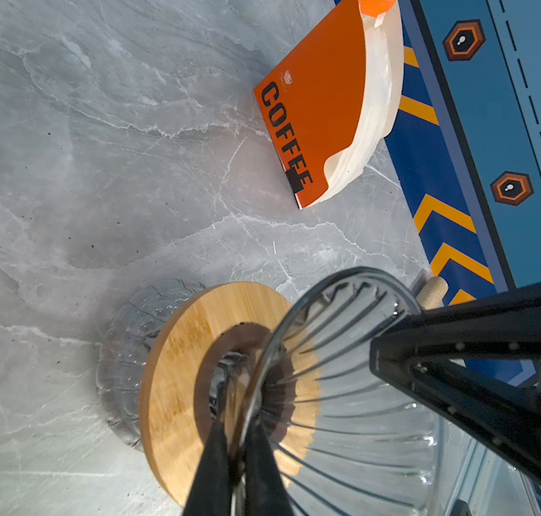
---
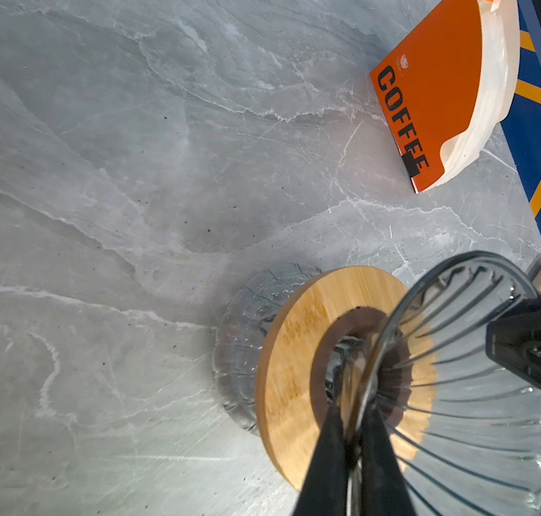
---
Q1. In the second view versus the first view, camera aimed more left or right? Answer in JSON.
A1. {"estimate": "left"}

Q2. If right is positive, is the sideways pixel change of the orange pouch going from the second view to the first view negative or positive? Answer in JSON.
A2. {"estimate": "negative"}

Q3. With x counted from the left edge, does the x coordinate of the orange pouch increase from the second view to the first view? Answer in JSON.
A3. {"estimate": "no"}

